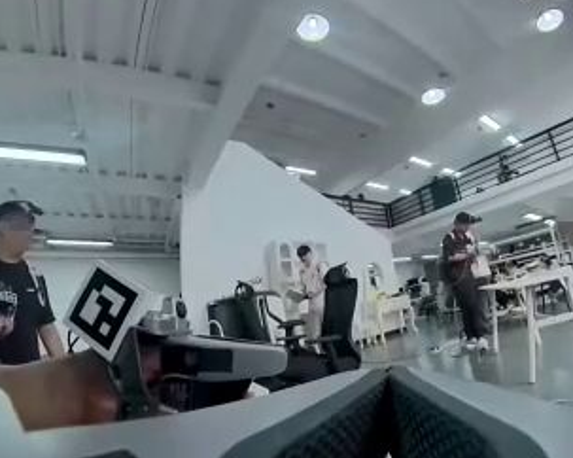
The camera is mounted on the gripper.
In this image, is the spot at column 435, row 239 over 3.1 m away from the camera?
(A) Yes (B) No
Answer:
A
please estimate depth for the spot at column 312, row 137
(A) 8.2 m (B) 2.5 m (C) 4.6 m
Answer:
A
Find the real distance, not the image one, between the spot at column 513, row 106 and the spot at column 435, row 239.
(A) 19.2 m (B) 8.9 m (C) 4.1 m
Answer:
C
